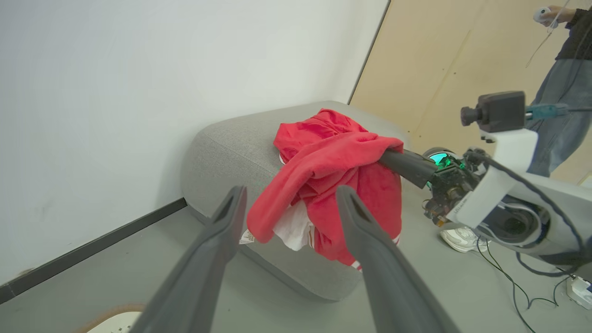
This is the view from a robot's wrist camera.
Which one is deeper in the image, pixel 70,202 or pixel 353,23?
pixel 353,23
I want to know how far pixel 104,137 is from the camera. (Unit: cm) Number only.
43.2
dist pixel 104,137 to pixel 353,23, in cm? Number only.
114.7
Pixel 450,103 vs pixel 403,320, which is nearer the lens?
pixel 403,320
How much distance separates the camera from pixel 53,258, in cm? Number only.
45.2
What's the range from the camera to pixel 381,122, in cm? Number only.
104.7
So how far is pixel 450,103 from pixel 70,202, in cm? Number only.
178.4
